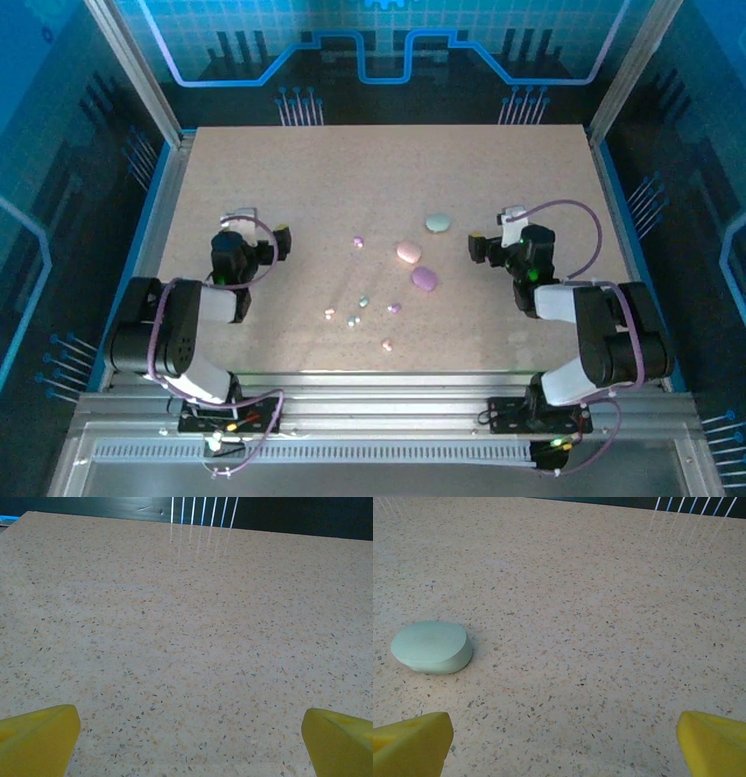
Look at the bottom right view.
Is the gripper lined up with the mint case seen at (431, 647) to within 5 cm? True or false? false
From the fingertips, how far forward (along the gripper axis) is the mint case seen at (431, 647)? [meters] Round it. 0.08 m
